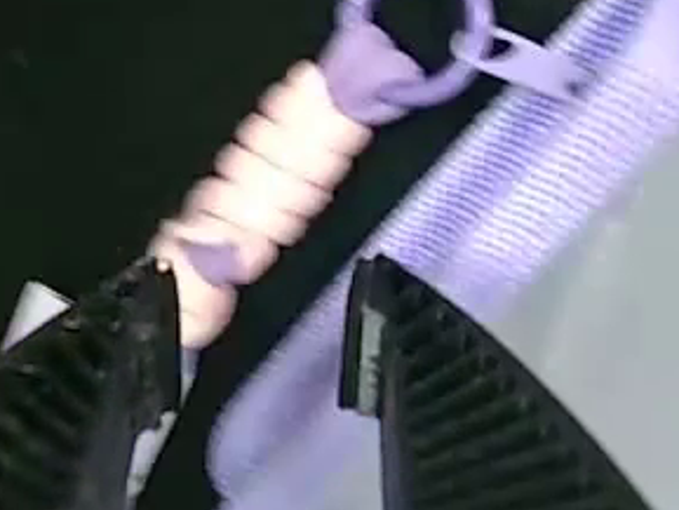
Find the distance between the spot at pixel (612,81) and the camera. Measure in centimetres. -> 15.1 cm.
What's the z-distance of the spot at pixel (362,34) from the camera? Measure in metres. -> 0.162 m.
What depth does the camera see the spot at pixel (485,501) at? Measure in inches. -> 3.8 in.
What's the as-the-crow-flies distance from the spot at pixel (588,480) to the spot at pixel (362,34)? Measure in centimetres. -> 8.5 cm.
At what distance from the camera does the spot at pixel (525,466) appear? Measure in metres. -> 0.101 m.
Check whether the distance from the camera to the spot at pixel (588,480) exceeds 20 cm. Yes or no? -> No.
